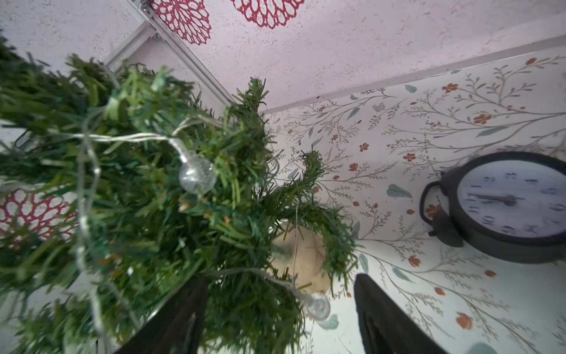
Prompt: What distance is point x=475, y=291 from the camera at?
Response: 18.1 centimetres

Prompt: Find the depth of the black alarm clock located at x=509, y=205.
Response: 17.6 centimetres

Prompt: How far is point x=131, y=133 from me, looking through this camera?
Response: 10.3 centimetres

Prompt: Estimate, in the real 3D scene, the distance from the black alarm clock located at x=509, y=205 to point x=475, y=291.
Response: 7.9 centimetres

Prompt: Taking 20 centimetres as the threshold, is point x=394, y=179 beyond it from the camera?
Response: yes

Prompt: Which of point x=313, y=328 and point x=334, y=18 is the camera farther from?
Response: point x=334, y=18

